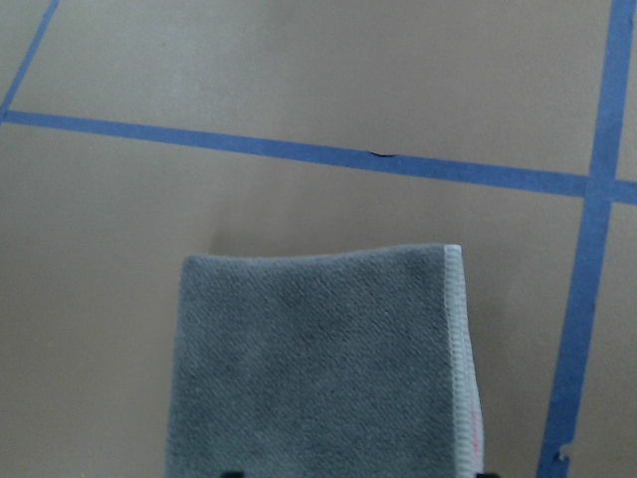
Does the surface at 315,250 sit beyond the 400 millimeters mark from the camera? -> no
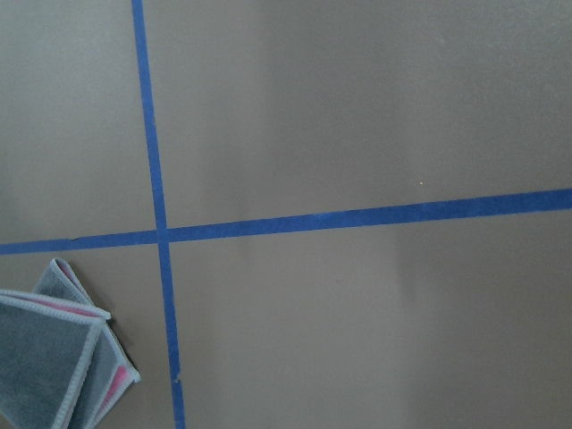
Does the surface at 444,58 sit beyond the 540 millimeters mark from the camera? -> no
